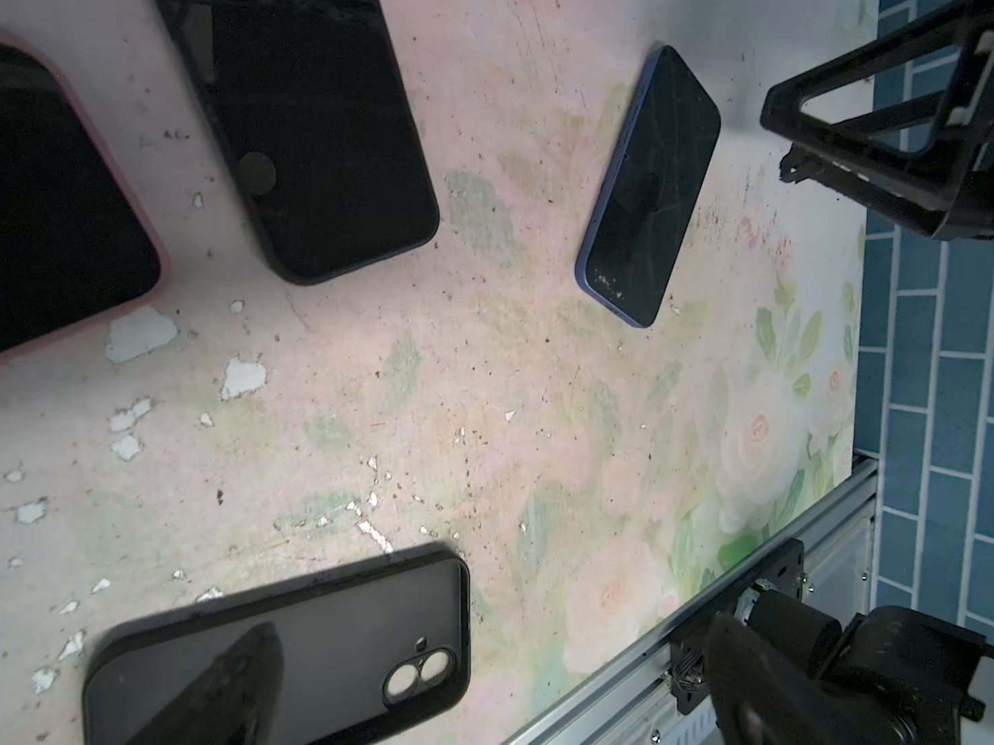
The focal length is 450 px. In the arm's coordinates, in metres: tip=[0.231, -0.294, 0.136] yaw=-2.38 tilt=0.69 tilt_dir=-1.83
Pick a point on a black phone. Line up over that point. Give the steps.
Black phone: at (271, 8)
Spot straight below the gripper: (318, 472)
Gap right in the picture ~ -0.012 m
Gap up in the picture ~ 0.162 m
Picture right, in the arm's axes = (cos(yaw), sin(yaw)) = (cos(-2.38), sin(-2.38)) = (-0.724, -0.690)
Picture up, in the arm's axes = (-sin(yaw), cos(yaw)) = (0.690, -0.724)
Move = gap right * picture right + gap up * picture up = -0.012 * (-0.724, -0.690) + 0.162 * (0.690, -0.724) = (0.120, -0.109) m
Goal = tip + move = (0.231, -0.294) + (0.120, -0.109) = (0.351, -0.403) m
Distance to move = sqrt(0.120**2 + (-0.109)**2) = 0.162 m
Lined up before the move (within 0.02 m)? 0.162 >= 0.02, so no
